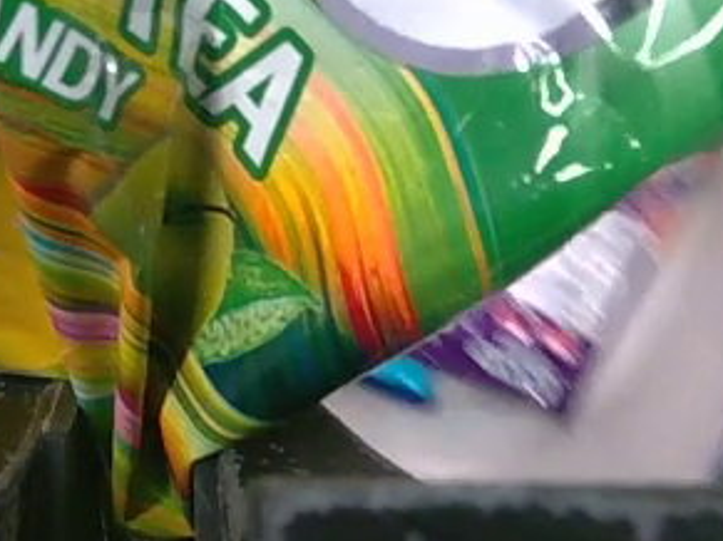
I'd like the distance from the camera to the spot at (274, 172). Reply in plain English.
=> The spot at (274, 172) lies at roughly 8.0 cm from the camera.
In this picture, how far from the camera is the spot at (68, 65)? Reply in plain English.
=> The distance from the camera to the spot at (68, 65) is 7.8 cm.
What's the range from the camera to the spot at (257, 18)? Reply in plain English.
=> The camera sees the spot at (257, 18) at a depth of 7.6 cm.
